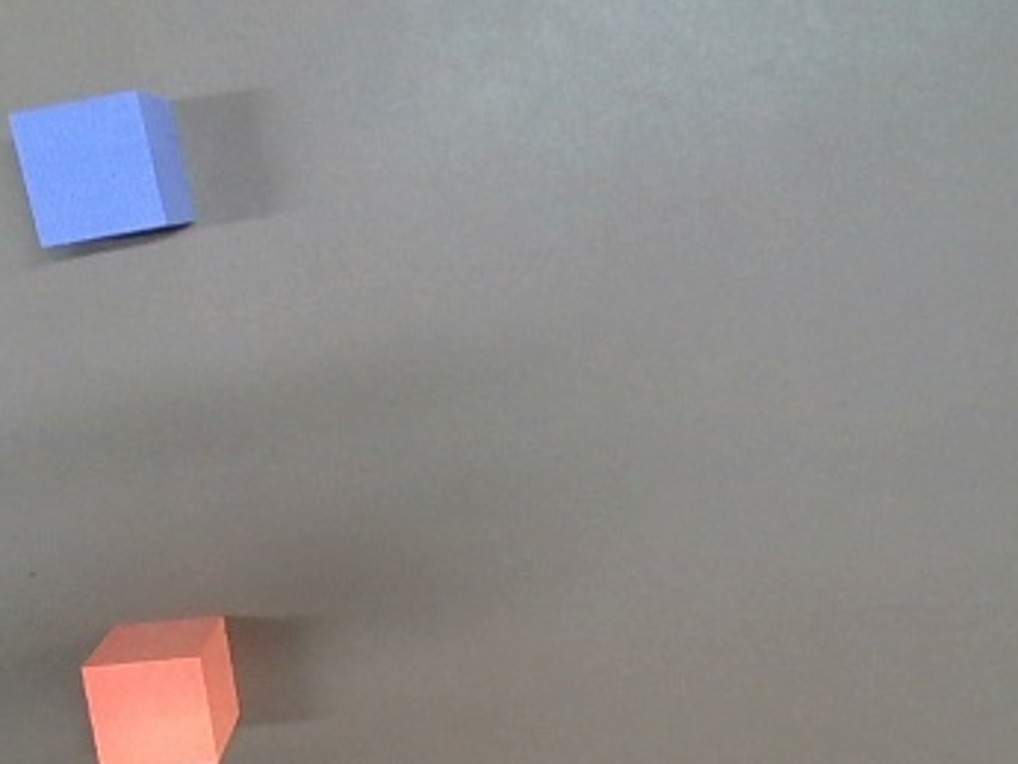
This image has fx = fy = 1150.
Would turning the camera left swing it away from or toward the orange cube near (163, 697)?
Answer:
toward
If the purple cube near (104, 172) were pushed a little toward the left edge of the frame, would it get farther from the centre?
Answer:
yes
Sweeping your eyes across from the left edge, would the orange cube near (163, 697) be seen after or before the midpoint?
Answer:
before
